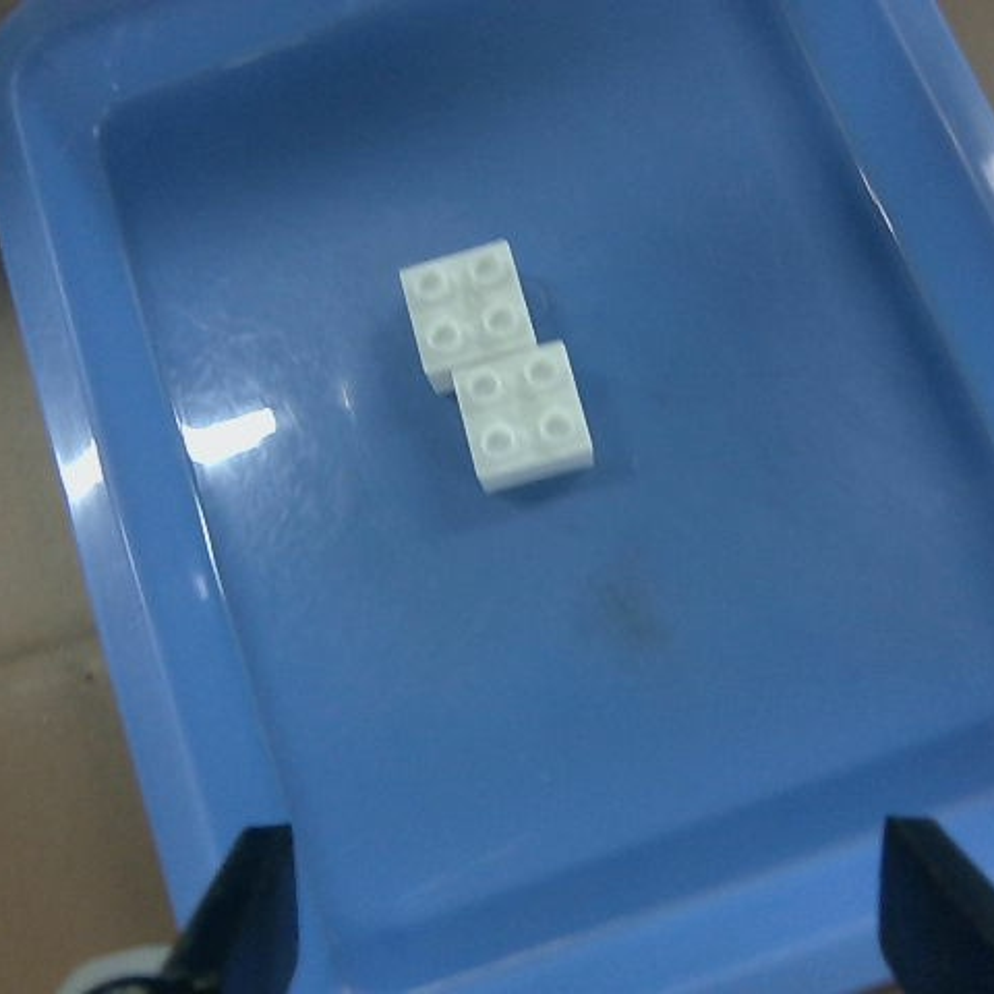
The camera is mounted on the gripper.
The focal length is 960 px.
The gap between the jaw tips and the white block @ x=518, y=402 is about 0.130 m.
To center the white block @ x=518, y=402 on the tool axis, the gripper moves 0.011 m to the left and 0.075 m up.
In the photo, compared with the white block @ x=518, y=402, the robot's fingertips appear lower.
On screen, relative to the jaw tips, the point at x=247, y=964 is lower.
